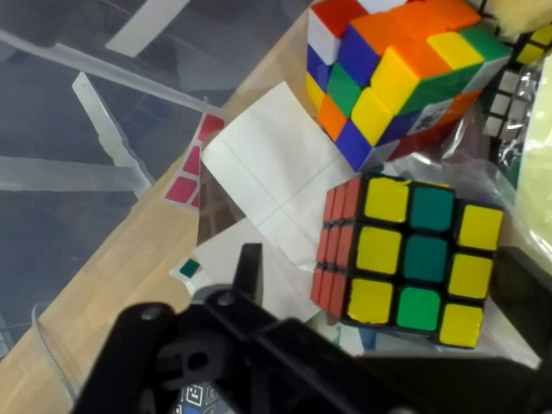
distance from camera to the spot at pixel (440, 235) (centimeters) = 14.5
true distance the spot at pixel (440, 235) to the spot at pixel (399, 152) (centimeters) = 5.1
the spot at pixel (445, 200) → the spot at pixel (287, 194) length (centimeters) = 8.0
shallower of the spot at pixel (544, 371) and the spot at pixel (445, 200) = spot at pixel (544, 371)
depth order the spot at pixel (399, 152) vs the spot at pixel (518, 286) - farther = spot at pixel (399, 152)
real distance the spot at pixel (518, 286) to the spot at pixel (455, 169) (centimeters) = 5.9
